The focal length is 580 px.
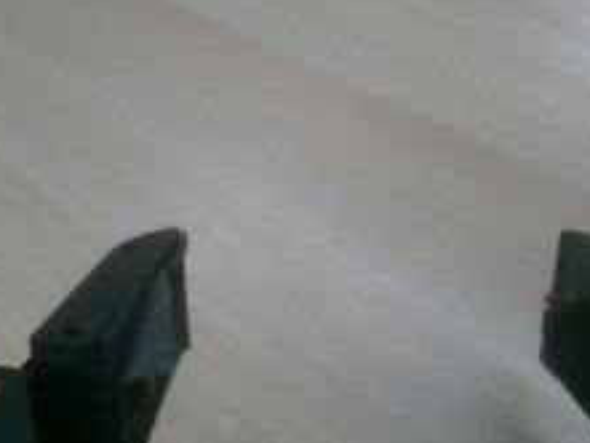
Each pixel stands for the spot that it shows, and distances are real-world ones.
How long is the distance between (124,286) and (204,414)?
0.065 m

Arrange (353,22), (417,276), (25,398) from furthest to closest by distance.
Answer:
1. (353,22)
2. (417,276)
3. (25,398)

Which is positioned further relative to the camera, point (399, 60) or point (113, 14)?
point (113, 14)

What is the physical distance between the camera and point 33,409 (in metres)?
0.064

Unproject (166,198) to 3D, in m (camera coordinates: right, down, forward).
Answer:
(-0.036, -0.006, 0.165)

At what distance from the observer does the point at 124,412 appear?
7.1 cm

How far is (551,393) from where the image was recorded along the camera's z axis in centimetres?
12.3

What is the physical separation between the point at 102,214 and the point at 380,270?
80 millimetres

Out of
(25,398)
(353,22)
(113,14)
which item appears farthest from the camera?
(113,14)

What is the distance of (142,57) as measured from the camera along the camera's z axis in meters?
0.197

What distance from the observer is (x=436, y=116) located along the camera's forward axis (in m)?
0.166

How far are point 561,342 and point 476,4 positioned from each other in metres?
0.132

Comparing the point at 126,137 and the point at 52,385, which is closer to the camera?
the point at 52,385

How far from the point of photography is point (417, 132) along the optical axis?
16.4cm

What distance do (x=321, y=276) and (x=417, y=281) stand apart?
2.4 cm

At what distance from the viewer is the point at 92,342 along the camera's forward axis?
6.5 centimetres

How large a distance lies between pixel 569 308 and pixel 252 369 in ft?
0.241

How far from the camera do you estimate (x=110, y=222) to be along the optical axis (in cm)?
16.4

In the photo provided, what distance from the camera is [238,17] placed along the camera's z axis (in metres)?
0.201

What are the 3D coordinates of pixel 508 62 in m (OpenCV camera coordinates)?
(0.064, -0.048, 0.172)

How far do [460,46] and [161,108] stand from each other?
0.095 meters

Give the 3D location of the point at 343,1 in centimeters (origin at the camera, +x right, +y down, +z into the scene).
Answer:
(1.6, -7.5, 19.7)

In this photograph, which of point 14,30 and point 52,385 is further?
point 14,30
